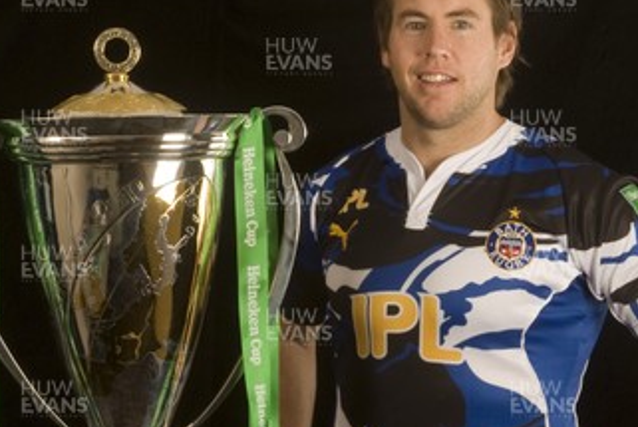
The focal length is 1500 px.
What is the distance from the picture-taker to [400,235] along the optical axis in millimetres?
2081

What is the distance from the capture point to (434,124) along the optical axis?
2141 mm

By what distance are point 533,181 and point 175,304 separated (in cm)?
76

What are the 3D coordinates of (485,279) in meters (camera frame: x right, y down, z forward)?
(0.23, 0.09, 2.03)

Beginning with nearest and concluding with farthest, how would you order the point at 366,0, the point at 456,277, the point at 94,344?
the point at 94,344, the point at 456,277, the point at 366,0

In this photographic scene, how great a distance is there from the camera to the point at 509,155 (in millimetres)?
2120

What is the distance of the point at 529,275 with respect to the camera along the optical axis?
2.03m

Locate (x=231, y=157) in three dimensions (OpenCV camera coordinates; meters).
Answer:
(-0.09, -0.06, 1.52)

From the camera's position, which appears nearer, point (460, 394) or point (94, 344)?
point (94, 344)

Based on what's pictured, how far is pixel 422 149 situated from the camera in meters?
2.15

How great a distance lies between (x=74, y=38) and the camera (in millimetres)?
2469

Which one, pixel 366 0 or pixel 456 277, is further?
pixel 366 0

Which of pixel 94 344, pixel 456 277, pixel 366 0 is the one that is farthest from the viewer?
pixel 366 0

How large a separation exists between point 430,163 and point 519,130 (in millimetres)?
139

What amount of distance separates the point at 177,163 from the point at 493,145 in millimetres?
791

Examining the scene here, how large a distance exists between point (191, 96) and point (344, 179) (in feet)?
1.27

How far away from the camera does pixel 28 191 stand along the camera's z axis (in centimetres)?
149

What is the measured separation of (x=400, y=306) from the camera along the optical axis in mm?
2057

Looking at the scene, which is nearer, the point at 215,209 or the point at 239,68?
the point at 215,209

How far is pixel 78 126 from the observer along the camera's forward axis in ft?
4.62

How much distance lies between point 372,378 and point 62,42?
0.81 meters

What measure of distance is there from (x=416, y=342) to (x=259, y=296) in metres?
0.61

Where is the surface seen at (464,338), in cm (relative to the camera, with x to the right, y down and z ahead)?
(20, 17, 203)
